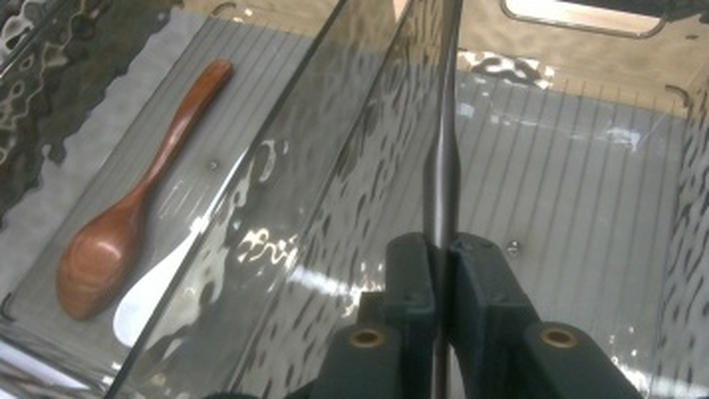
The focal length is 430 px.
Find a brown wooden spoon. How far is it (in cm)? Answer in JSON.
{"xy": [104, 247], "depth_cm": 23.6}
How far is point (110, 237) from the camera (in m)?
0.238
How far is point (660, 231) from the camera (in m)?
0.221
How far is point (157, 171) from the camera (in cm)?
26.2
